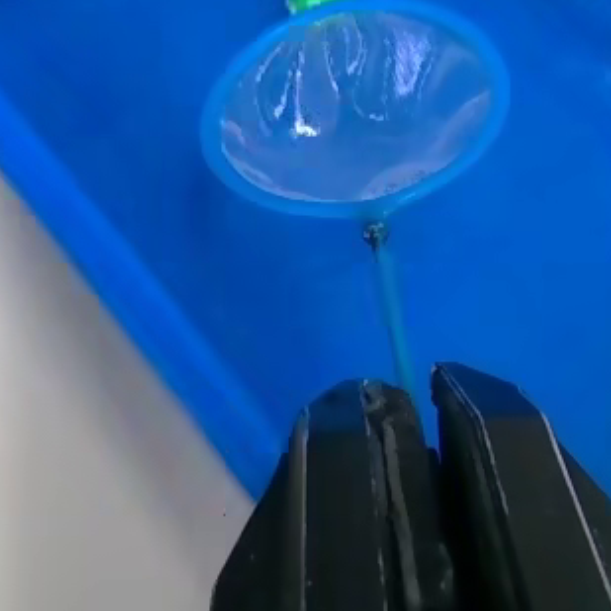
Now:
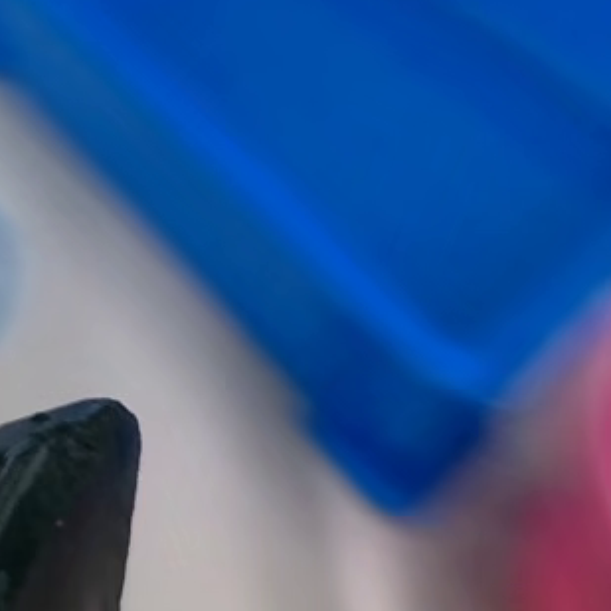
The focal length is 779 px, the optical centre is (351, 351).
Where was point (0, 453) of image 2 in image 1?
on the gripper
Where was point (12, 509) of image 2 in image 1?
on the gripper
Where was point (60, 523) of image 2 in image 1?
on the gripper
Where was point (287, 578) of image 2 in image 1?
out of view
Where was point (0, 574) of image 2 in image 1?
on the gripper
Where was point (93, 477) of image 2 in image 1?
on the gripper
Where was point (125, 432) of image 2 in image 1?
on the gripper
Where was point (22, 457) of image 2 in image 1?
on the gripper
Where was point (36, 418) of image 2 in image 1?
on the gripper
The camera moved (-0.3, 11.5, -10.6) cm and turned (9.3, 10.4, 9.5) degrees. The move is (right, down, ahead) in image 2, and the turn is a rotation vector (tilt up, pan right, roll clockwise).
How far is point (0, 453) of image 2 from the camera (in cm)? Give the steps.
Match in image 1: it moves with the camera, so can't triangulate
Estimated depth: about 6.9 cm
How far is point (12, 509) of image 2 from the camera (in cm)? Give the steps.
Match in image 1: it moves with the camera, so can't triangulate
Estimated depth: about 6.4 cm
